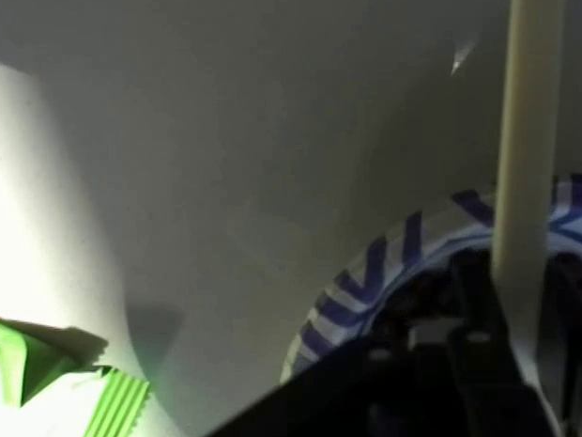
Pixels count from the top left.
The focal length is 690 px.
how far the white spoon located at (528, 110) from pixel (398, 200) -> 70 millimeters
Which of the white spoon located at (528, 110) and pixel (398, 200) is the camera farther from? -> pixel (398, 200)
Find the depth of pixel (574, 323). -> 132 millimeters
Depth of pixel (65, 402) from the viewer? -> 222 millimeters
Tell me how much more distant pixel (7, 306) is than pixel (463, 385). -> 115 millimeters
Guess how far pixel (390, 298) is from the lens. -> 181 millimeters
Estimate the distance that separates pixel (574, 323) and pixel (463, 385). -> 39 millimeters
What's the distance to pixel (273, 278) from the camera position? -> 217 millimeters
